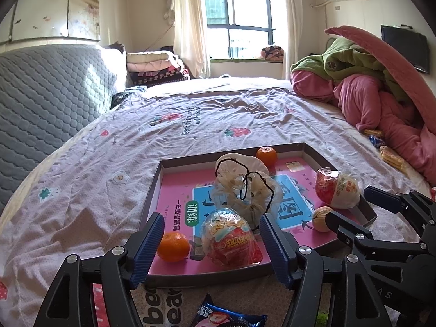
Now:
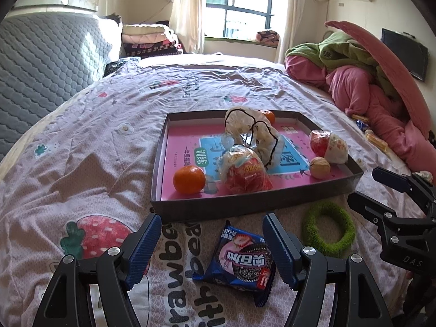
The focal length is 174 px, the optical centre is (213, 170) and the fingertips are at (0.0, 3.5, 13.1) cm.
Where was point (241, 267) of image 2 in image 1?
out of view
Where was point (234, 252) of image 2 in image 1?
out of view
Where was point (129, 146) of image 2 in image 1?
[123, 198]
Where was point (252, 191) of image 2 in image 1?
[233, 267]
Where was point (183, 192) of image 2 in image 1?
[167, 260]
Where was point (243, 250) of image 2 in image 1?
out of view
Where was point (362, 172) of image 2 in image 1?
[375, 218]
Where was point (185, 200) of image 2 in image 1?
[165, 275]
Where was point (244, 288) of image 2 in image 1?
out of view
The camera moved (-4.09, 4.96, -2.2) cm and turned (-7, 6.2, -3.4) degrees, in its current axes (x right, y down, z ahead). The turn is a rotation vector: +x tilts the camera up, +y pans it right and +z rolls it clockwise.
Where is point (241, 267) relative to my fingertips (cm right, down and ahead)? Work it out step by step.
Match in image 1: out of view, so can't triangulate
Estimated depth ≈ 12.9 cm
Right of the camera ≈ 2.4 cm
Down from the camera ≈ 8.2 cm
Offset = (right, down, depth) − fingertips = (2.4, 8.2, 12.9) − (0.0, 3.5, 13.1) = (2.4, 4.7, -0.2) cm
Would closing now pinch that exact spot? no
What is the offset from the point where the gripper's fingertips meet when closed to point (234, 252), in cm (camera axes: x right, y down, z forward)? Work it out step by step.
Match in image 1: out of view, so can't triangulate
Estimated depth ≈ 13.8 cm
Right of the camera ≈ 1.9 cm
Down from the camera ≈ 7.1 cm
Offset = (right, down, depth) − fingertips = (1.9, 7.1, 13.8) − (0.0, 3.5, 13.1) = (1.9, 3.6, 0.7) cm
Would closing now pinch that exact spot? no
